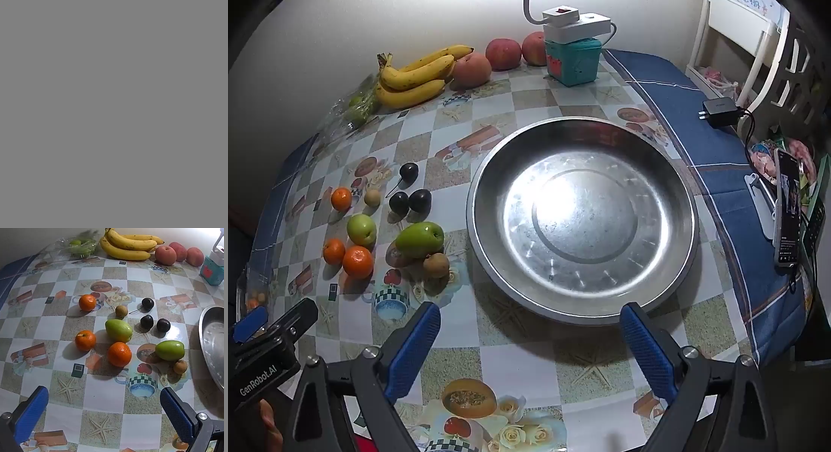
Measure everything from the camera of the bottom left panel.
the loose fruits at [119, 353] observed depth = 8.2 in
